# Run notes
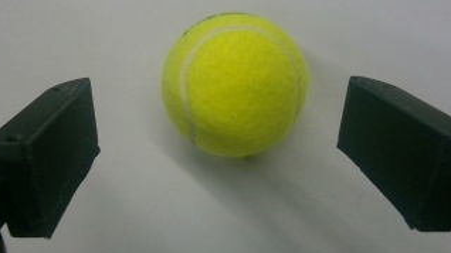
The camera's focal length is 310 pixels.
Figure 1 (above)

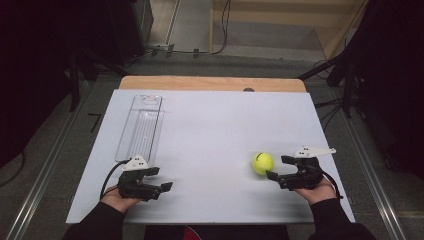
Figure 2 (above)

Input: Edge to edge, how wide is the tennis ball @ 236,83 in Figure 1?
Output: 0.060 m
